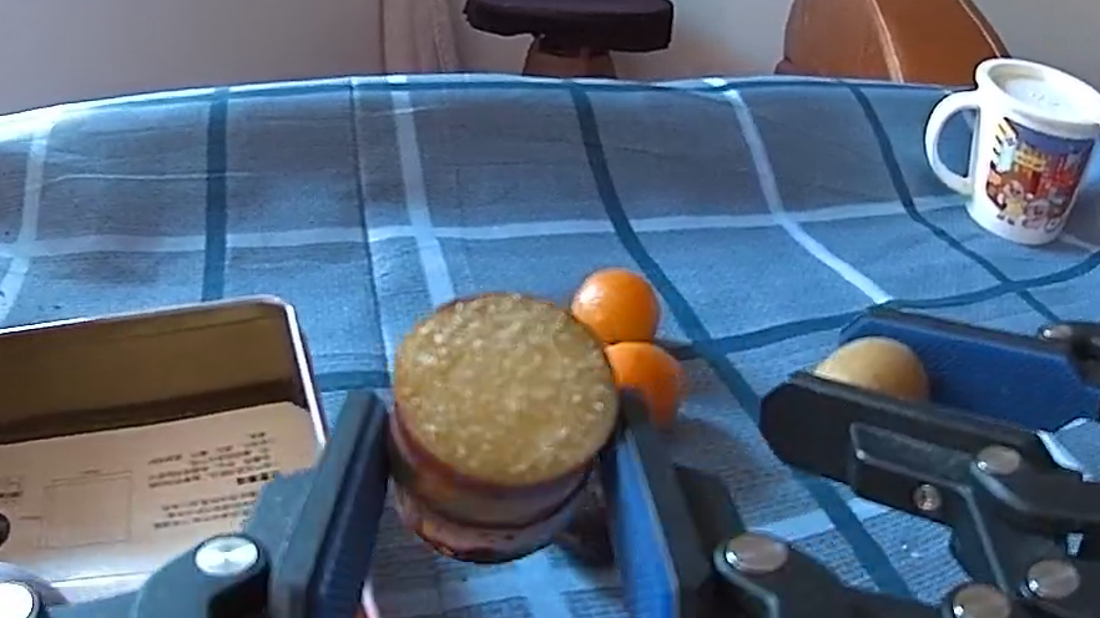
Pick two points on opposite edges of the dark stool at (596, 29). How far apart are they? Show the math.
True span ~ 54.7 cm
Opposite edges: (477, 29), (671, 29)
Span in the image = 671 - 477 = 194 px
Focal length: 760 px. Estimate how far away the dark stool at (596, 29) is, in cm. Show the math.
Distance from the camera = focal length * true span / span in the image = 760 * 54.7 / 194 = 214.3 cm
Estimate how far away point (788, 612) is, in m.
0.07
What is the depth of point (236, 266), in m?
0.35
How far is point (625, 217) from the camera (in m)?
0.41
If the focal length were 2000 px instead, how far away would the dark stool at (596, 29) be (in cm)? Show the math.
Distance from the camera = focal length * true span / span in the image = 2000 * 54.7 / 194 = 563.9 cm
